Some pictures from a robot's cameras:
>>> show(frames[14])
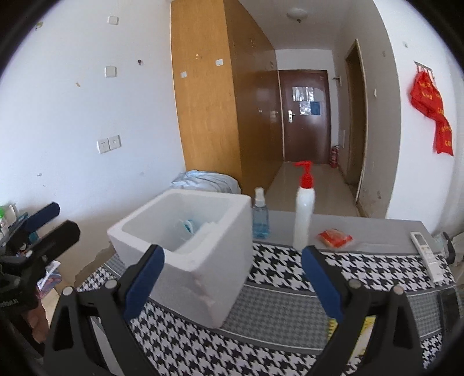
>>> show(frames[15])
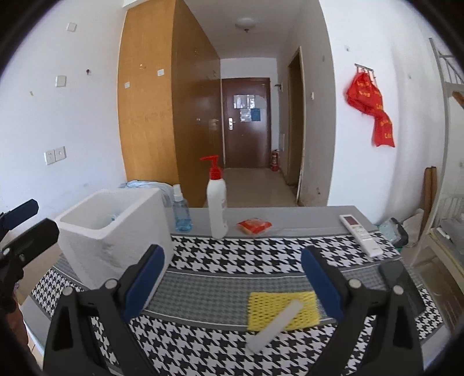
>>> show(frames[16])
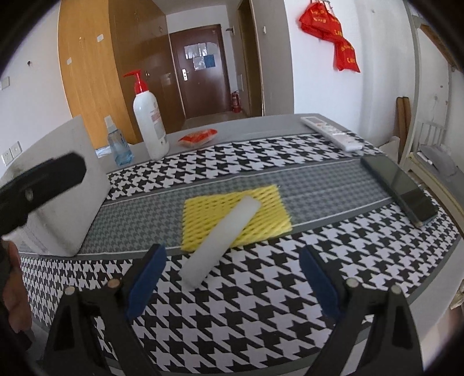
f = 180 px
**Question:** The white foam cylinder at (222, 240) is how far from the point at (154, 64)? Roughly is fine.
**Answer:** 2.5 meters

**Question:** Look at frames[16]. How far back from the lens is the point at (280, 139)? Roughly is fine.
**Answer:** 0.3 meters

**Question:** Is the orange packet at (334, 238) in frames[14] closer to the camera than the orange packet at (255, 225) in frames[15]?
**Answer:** Yes

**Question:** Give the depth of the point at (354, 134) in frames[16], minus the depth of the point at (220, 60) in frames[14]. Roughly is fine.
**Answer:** -0.8 meters

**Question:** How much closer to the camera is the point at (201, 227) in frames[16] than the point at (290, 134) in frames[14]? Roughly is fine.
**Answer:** 3.3 meters

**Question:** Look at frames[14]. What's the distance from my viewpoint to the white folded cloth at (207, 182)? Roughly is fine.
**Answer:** 1.4 meters

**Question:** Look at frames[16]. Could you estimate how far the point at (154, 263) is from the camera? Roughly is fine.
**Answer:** 0.1 meters

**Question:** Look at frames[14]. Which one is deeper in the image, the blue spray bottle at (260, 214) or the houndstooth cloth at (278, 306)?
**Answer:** The blue spray bottle

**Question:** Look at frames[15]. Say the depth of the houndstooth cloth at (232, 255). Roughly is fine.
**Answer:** 0.4 meters

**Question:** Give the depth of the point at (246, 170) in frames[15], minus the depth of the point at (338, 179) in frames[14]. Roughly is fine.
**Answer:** 1.1 meters

